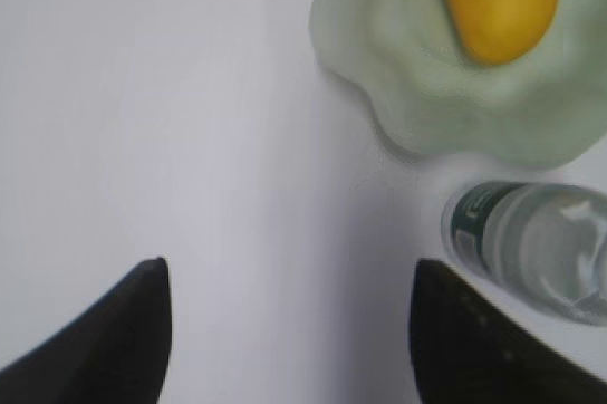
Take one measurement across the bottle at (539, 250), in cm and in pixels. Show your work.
True span ≈ 5.2 cm
Opposite edges: (537, 308), (542, 184)
Apparent span = √((542 − 537)² + (308 − 184)²) = 124 px
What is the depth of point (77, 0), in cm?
34.6
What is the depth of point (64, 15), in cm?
34.6
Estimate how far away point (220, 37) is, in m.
0.342
